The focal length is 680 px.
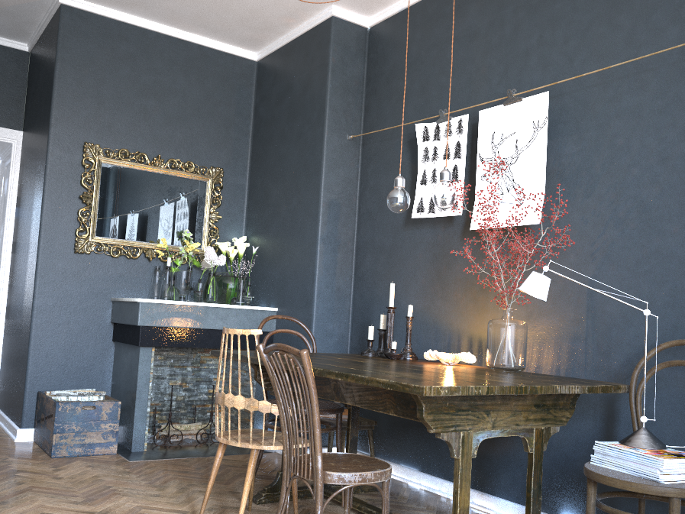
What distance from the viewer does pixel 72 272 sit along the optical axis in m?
4.61

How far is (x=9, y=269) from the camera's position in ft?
17.7

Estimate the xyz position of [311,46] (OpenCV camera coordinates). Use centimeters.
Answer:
(-22, -148, 479)

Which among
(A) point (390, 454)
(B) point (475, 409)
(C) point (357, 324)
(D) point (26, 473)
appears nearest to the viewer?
(B) point (475, 409)

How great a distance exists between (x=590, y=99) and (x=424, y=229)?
124cm

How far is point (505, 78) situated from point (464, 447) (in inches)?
82.5

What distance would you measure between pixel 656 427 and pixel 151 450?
9.82ft

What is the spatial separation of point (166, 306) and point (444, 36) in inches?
94.9

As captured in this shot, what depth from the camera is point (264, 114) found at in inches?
208

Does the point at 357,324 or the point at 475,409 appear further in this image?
the point at 357,324

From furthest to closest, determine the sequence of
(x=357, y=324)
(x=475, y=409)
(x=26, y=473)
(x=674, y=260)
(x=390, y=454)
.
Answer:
(x=357, y=324), (x=390, y=454), (x=26, y=473), (x=674, y=260), (x=475, y=409)

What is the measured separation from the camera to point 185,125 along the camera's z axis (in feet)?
16.8

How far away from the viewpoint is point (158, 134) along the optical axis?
4999 millimetres

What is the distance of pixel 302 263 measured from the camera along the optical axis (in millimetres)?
4586

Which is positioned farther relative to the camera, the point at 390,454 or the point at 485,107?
the point at 390,454

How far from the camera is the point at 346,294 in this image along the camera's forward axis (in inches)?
179

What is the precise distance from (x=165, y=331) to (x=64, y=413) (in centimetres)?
77

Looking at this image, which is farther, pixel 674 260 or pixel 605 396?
pixel 605 396

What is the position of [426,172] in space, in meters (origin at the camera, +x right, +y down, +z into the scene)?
(0.49, -0.49, 3.93)

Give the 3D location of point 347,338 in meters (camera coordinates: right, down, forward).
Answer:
(0.03, 0.55, 4.54)

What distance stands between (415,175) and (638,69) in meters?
1.49

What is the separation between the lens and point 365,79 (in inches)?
186

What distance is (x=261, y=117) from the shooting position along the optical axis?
5325 mm
